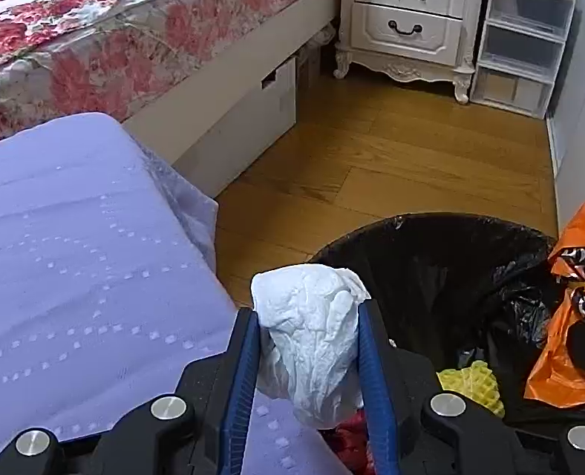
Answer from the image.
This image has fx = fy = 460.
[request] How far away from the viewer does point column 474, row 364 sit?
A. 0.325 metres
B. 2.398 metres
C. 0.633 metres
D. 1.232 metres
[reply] A. 0.325 metres
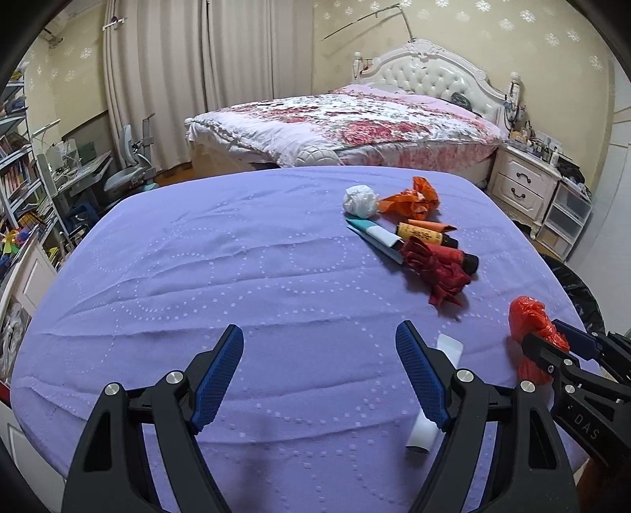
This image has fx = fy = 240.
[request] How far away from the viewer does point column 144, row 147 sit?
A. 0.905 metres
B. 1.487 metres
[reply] B. 1.487 metres
